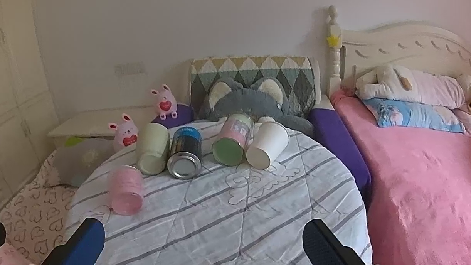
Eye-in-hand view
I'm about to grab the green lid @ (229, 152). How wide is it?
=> about 6.3 cm
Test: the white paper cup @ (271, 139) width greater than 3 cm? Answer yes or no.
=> yes
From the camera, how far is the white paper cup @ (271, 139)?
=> about 46.0 cm
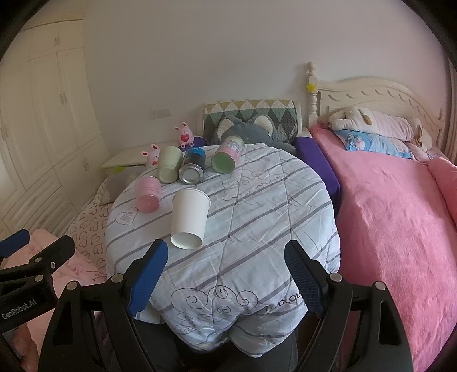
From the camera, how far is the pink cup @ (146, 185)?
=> about 38.1 cm
